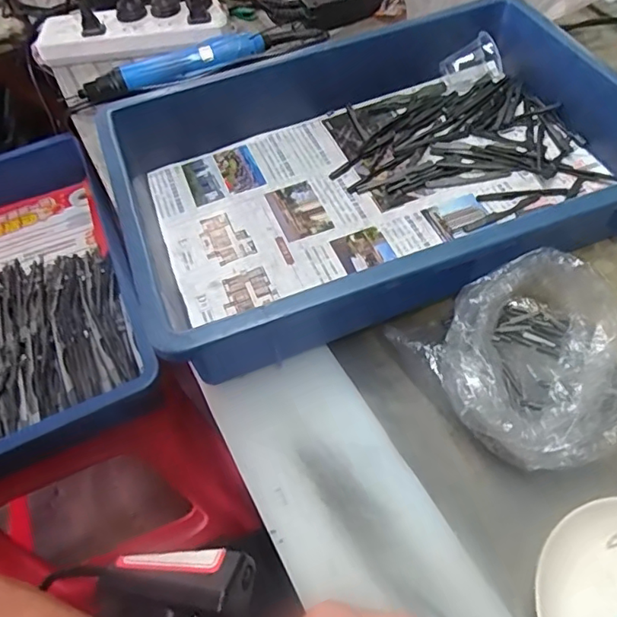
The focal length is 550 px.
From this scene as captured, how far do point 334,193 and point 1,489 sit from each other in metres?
0.45

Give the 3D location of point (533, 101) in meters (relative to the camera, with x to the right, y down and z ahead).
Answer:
(0.229, -0.210, 0.531)

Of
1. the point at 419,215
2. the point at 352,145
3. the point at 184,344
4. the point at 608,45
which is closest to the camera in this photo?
the point at 184,344

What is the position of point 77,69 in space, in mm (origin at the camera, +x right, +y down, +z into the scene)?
(-281, -292, 668)

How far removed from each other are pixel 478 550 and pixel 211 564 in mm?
156

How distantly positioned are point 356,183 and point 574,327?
0.23 metres

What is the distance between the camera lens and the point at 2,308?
60.8 centimetres

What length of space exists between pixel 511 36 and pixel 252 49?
11.26 inches

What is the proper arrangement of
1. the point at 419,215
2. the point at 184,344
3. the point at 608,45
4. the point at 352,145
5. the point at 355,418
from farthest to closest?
the point at 608,45 > the point at 352,145 > the point at 419,215 > the point at 355,418 > the point at 184,344

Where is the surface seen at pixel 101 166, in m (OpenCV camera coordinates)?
(-0.209, -0.145, 0.563)

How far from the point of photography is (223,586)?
26.8 centimetres

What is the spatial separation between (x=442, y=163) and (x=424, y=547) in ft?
1.07

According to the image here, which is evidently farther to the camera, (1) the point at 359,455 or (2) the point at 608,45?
(2) the point at 608,45

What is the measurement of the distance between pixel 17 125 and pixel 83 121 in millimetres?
1023

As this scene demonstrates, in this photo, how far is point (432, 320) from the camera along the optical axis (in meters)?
0.41

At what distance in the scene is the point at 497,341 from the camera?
0.40 m

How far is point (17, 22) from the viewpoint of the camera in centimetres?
86.6

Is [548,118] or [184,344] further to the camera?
[548,118]

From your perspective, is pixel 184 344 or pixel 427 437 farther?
pixel 427 437

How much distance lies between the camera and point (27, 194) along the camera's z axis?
0.78 m

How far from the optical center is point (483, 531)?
337 millimetres

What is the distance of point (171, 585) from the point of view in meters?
0.27

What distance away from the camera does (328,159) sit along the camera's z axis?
0.52m
